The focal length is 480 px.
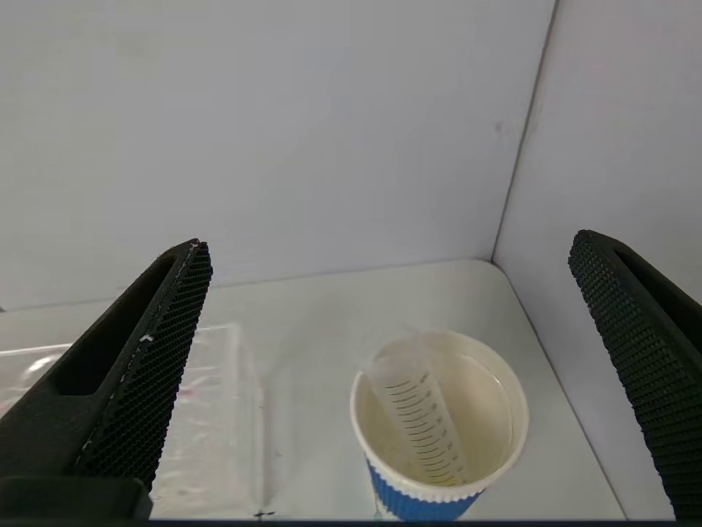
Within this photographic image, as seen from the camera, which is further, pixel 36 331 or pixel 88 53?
pixel 36 331

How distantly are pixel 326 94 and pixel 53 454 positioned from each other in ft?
0.833

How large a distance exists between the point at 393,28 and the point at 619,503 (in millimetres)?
290

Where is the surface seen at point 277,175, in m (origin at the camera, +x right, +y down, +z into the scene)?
(-0.049, -0.058, 0.318)

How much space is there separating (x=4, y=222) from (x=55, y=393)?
0.990ft

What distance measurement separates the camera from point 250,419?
0.294m

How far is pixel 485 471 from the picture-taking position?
19.3cm

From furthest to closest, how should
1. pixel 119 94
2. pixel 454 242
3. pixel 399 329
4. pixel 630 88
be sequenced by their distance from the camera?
pixel 454 242 → pixel 399 329 → pixel 119 94 → pixel 630 88

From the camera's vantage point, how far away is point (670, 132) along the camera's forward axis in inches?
7.82

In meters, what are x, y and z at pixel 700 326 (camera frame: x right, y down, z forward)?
(0.066, 0.012, 0.089)

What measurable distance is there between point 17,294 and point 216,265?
0.496ft

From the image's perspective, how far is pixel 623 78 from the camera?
22.4 centimetres

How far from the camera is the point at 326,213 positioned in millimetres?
346

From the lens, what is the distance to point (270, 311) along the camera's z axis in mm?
365

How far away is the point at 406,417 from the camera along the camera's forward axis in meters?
0.210

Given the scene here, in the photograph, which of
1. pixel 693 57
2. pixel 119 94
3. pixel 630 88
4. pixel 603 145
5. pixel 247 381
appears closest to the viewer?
pixel 693 57

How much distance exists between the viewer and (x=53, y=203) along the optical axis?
0.308m

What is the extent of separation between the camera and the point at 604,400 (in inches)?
10.37

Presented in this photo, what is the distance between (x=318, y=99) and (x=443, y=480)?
0.710 feet

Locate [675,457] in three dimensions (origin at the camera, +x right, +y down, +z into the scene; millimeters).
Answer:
(58, 35, 84)

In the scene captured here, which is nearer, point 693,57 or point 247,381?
point 693,57

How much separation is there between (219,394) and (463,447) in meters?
0.146

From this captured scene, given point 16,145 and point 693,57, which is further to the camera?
point 16,145
